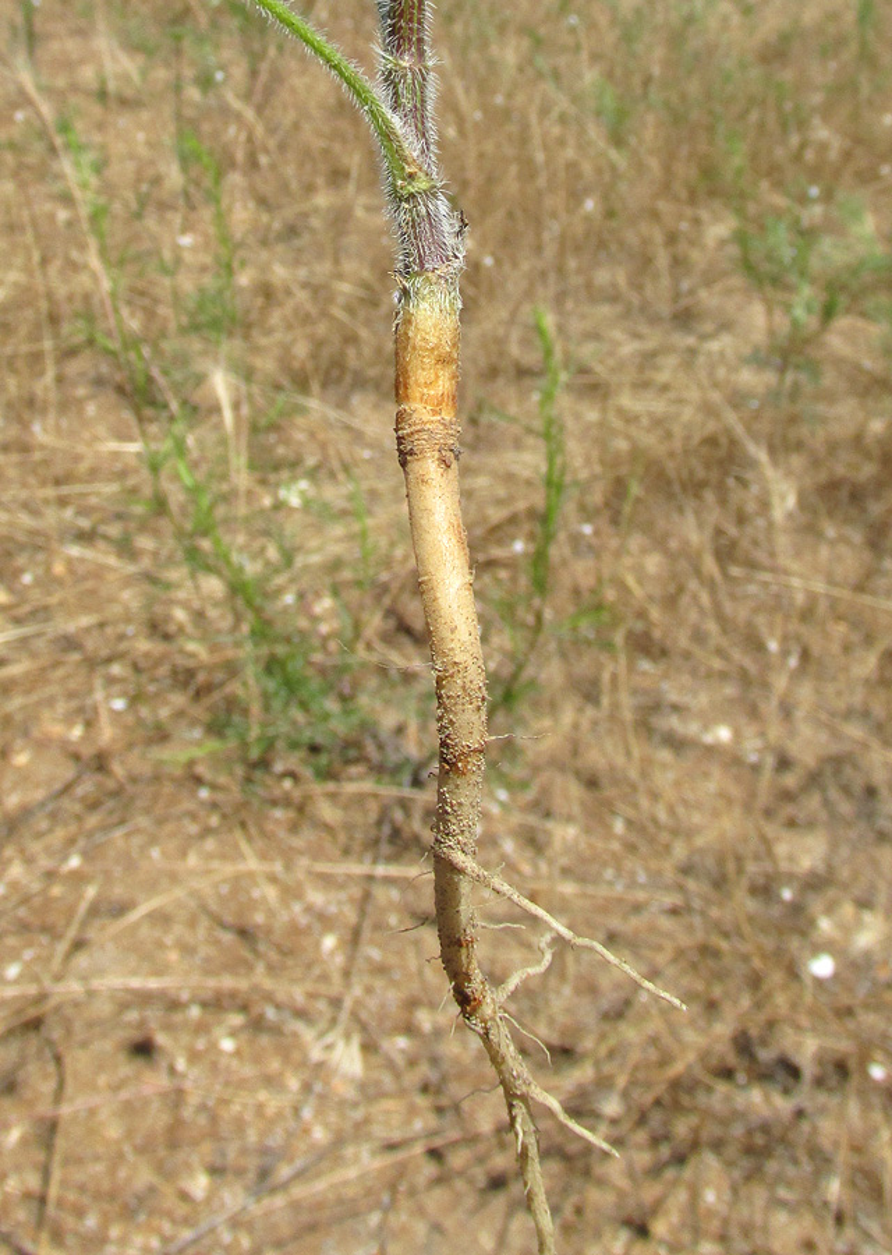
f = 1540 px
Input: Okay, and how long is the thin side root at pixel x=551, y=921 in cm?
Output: 3.6 cm
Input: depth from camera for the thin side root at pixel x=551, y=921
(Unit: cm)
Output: 18.2 cm
